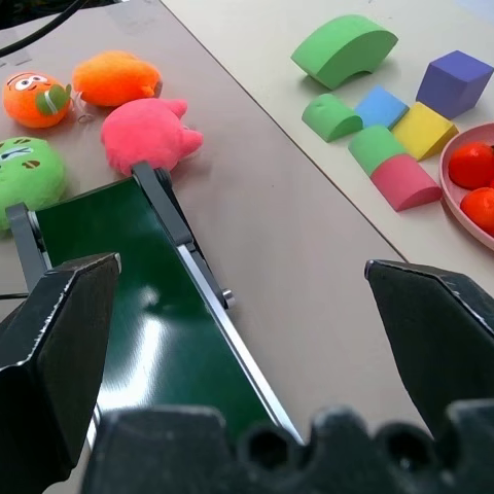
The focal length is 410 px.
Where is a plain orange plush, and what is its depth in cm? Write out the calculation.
Pixel: (115, 78)
Edge pixels: (73, 90), (155, 68)
Size in pixels = √((155 − 73)² + (90 − 68)²) = 85 px
Physical size ≈ 10.0 cm
Depth = focal length × physical size / size in pixels = 410 × 10.0 / 85 = 48.2 cm
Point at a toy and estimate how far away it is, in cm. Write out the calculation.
Pixel: (36, 98)
Edge pixels: (2, 93), (69, 109)
Size in pixels = √((69 − 2)² + (109 − 93)²) = 69 px
Physical size ≈ 7.5 cm
Depth = focal length × physical size / size in pixels = 410 × 7.5 / 69 = 44.6 cm
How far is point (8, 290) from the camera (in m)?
0.330
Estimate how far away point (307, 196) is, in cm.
39.0
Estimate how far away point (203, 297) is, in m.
0.253
